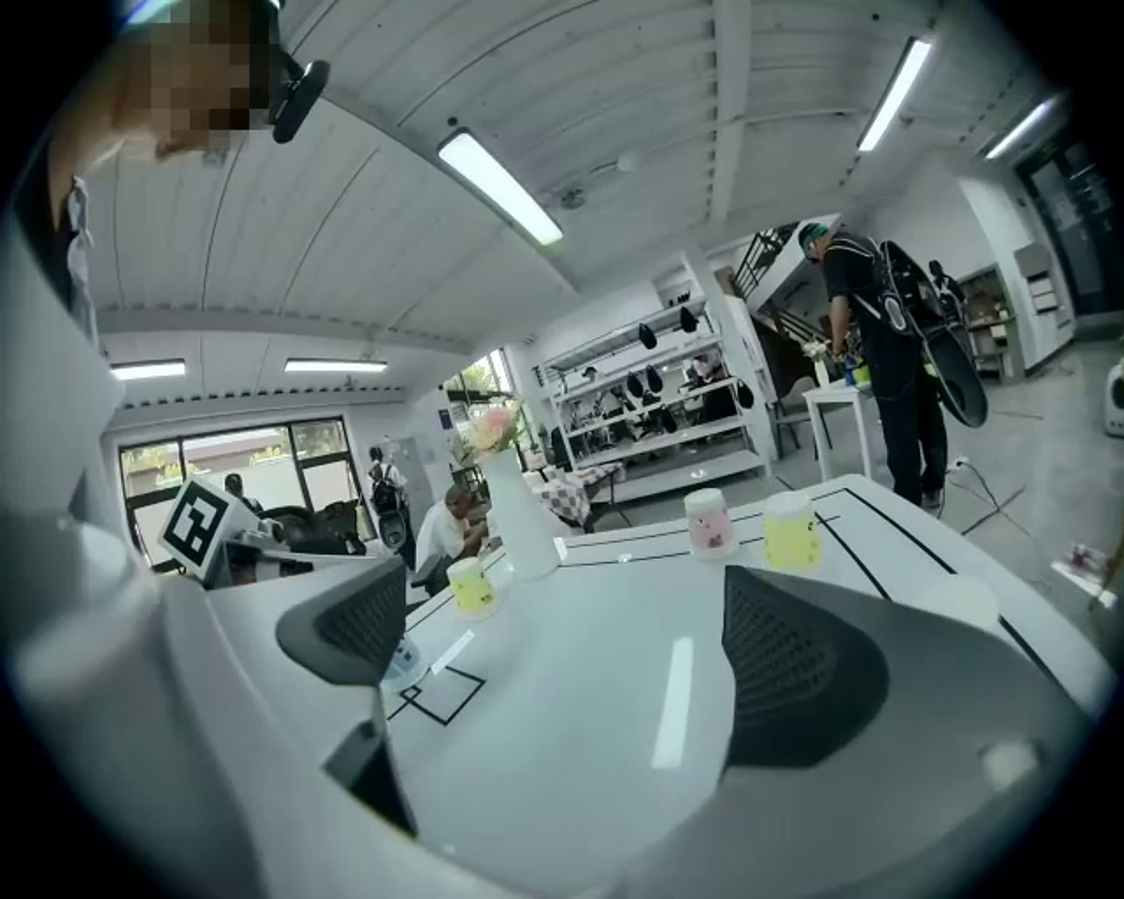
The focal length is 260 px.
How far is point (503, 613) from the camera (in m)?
0.360
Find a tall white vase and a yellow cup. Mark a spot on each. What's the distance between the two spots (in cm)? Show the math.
Tall white vase: pixel (529, 541), depth ≈ 45.0 cm
Yellow cup: pixel (475, 594), depth ≈ 36.2 cm
Gap across the image ≈ 9.4 cm
Depth gap = 45.0 - 36.2 = 8.8 cm
Total distance = sqrt(gap across the image^2 + depth gap^2) = sqrt(9.4^2 + 8.8^2) = 12.9 cm
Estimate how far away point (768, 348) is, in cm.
419.3
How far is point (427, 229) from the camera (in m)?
1.628
